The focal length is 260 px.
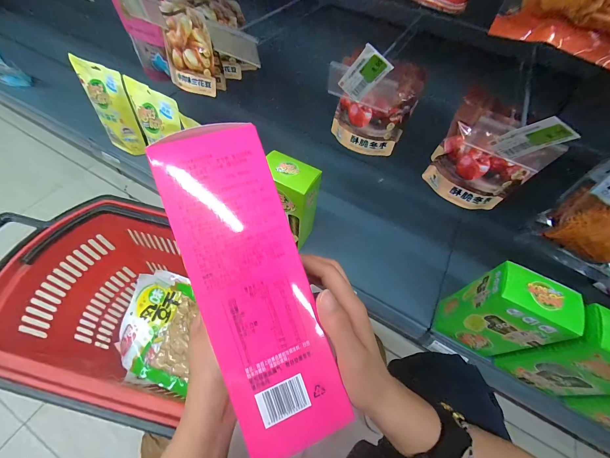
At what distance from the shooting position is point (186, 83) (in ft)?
1.920

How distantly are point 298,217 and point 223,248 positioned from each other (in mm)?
385

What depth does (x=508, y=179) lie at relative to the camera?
0.427 meters

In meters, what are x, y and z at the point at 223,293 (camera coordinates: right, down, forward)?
(-0.058, 0.046, 0.186)

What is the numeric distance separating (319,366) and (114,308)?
0.675 m

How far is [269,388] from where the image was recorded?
18.8 cm

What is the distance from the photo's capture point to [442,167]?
0.476 metres

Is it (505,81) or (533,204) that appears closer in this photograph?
(505,81)

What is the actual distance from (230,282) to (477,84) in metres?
0.555

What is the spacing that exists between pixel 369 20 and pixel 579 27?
14.97 inches

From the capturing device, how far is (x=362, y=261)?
85.1 centimetres

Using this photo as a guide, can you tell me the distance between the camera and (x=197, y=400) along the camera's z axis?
0.220 m

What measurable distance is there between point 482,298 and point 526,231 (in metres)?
0.223

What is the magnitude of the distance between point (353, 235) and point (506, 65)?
545 mm

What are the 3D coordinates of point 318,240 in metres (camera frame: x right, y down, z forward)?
(0.045, 0.040, 0.886)

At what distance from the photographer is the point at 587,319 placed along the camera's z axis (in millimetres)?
414

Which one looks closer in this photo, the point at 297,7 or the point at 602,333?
the point at 602,333

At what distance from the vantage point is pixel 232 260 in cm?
18.9

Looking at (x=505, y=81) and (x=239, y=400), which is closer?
(x=239, y=400)

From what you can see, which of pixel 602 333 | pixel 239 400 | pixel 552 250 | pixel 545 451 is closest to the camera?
pixel 239 400

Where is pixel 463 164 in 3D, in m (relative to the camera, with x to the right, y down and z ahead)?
(0.267, -0.109, 0.440)

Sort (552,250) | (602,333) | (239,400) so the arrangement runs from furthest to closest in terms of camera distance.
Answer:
(552,250)
(602,333)
(239,400)

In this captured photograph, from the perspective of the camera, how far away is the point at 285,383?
0.191 m
